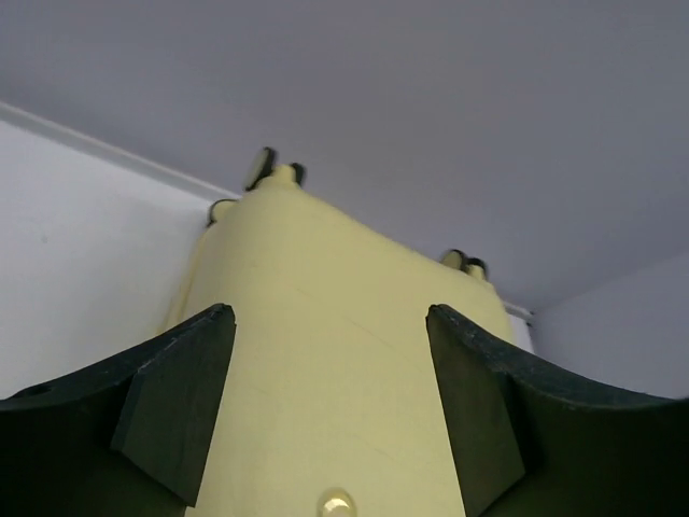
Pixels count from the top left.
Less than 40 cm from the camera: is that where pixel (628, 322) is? No
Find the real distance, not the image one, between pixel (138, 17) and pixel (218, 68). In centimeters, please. 9.1
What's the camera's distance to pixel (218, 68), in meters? 0.489
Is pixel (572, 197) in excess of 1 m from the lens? No
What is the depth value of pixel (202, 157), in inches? 23.4
